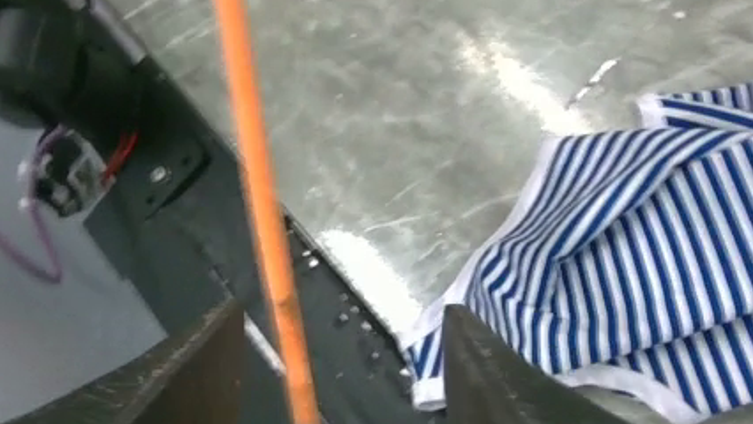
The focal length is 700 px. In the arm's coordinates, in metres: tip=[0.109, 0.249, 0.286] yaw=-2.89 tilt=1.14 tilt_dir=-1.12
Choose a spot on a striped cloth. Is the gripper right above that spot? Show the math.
Striped cloth: pixel (690, 260)
Where the gripper would land: (550, 362)
Error right in the image ≈ 0.076 m
Error up in the image ≈ 0.046 m
Image right, in the arm's axes = (cos(yaw), sin(yaw)) = (cos(-2.89), sin(-2.89)) = (-0.969, -0.249)
Image up, in the arm's axes = (-sin(yaw), cos(yaw)) = (0.249, -0.969)
Move = error right * image right + error up * image up = 0.076 * (-0.969, -0.249) + 0.046 * (0.249, -0.969) = (-0.062, -0.063) m
New position = tip + move = (0.109, 0.249) + (-0.062, -0.063) = (0.047, 0.186) m
Length of the move = sqrt((-0.062)^2 + (-0.063)^2) = 0.088 m
Lined up (within 0.02 m)? 0.088 >= 0.02, so no
